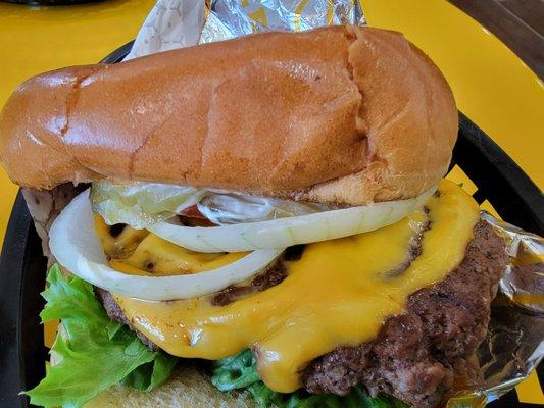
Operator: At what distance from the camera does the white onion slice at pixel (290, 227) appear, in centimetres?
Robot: 22 cm
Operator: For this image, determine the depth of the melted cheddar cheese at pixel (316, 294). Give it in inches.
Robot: 9 in
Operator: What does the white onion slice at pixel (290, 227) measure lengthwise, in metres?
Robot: 0.07 m
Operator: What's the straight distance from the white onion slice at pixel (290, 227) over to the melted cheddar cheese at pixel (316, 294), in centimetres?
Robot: 2 cm
